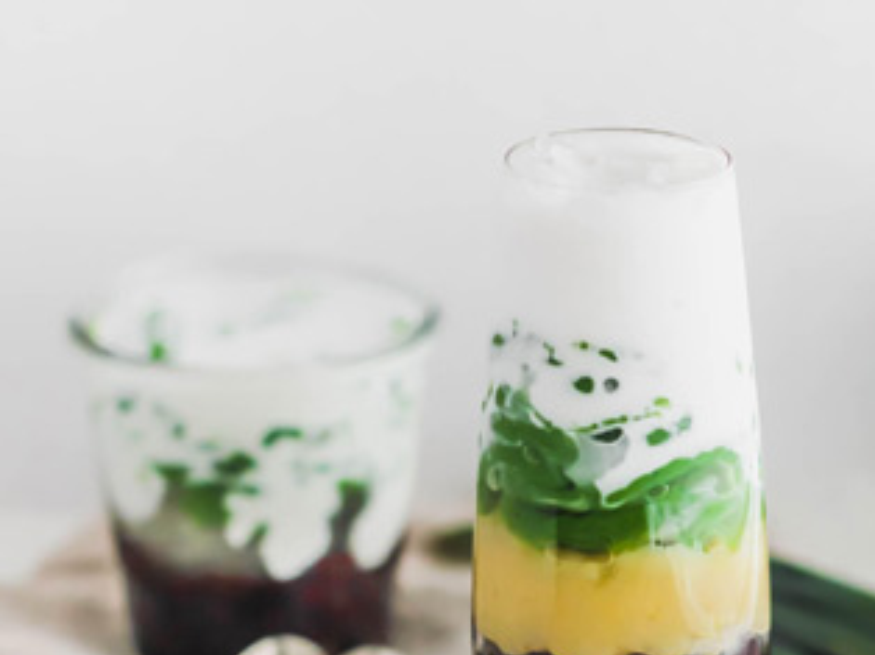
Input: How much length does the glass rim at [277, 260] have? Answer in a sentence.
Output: The actual length of the glass rim at [277, 260] is close to 0.089 m.
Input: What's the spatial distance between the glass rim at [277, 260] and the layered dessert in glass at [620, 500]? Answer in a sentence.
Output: In the real scene, the glass rim at [277, 260] and the layered dessert in glass at [620, 500] are separated by 0.229 m, point to point.
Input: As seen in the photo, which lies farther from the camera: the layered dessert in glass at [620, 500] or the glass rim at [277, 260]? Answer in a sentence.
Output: For the layered dessert in glass at [620, 500] versus the glass rim at [277, 260], the deeper object is the glass rim.
